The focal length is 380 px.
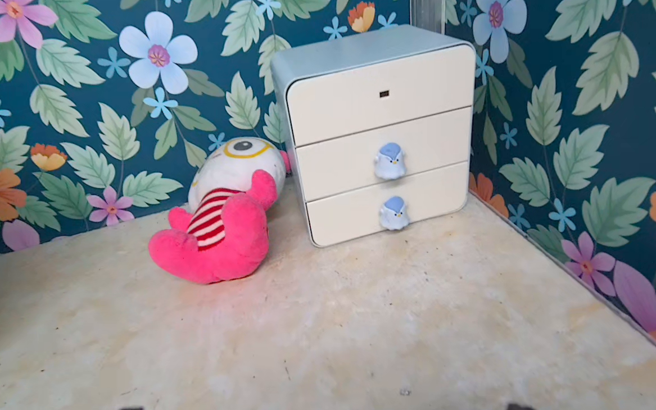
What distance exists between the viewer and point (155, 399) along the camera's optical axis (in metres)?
0.273

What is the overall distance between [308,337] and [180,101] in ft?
1.139

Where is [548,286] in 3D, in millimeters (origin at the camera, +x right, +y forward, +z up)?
(183, 321, -64)

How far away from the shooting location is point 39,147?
0.468m

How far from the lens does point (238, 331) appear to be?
318 mm

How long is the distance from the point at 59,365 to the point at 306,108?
0.296 meters

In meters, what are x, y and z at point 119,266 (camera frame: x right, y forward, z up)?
(-0.239, 0.422, -0.066)

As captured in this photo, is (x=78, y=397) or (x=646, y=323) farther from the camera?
(x=646, y=323)

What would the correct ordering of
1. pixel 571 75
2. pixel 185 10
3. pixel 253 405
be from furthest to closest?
pixel 185 10 → pixel 571 75 → pixel 253 405

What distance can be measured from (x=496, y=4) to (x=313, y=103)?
0.754 feet

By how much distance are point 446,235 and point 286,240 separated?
0.169 metres

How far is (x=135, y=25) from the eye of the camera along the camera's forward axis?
1.455 feet

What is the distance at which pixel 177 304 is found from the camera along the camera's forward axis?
0.356 metres

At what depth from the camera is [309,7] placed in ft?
1.595

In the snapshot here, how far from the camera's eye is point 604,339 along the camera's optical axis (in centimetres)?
27.5

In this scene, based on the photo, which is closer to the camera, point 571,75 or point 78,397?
point 78,397

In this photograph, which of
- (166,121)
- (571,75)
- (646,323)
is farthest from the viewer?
(166,121)

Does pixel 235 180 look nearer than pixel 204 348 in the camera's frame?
No

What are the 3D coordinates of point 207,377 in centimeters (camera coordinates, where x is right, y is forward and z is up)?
(-9.3, 28.4, -12.4)

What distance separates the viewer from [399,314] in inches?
12.29

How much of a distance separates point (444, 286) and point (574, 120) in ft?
0.585

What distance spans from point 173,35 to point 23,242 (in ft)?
1.122

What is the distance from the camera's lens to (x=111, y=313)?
1.170 feet
